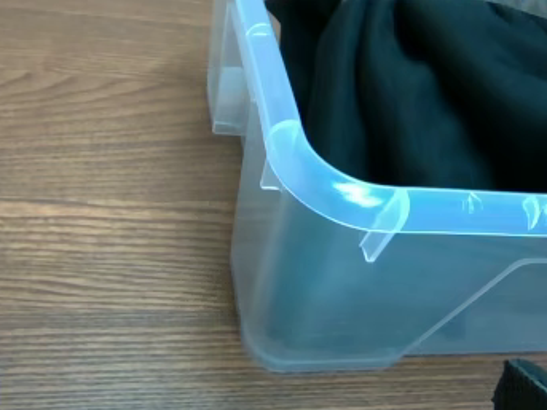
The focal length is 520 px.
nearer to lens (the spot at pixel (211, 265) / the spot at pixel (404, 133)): spot at pixel (404, 133)
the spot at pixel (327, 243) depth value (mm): 157
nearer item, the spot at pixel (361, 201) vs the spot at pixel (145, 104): spot at pixel (361, 201)
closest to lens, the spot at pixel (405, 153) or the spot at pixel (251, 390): spot at pixel (405, 153)
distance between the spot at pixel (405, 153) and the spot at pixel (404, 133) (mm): 8
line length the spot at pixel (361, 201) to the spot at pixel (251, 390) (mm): 131
